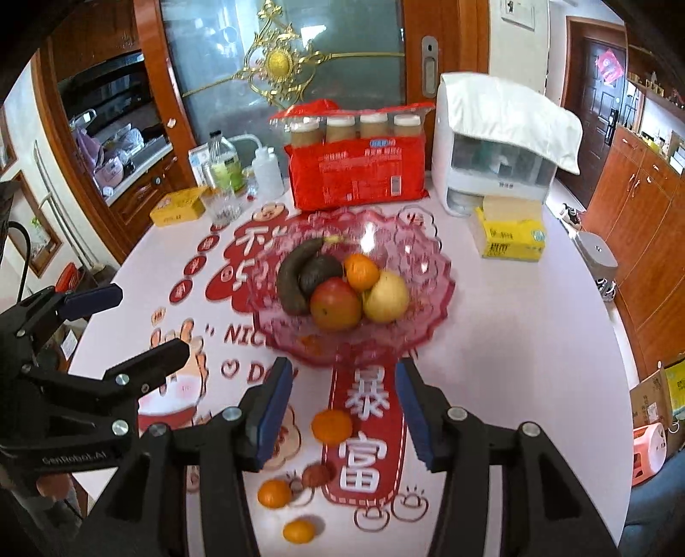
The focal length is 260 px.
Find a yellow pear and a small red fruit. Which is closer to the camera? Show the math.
Yellow pear: pixel (385, 296), depth: about 31.3 cm
Small red fruit: pixel (317, 474), depth: about 22.6 cm
Comparison: 22.6 < 31.3
Answer: small red fruit
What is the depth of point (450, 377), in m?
0.303
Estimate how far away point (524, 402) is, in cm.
26.4
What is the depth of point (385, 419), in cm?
28.1
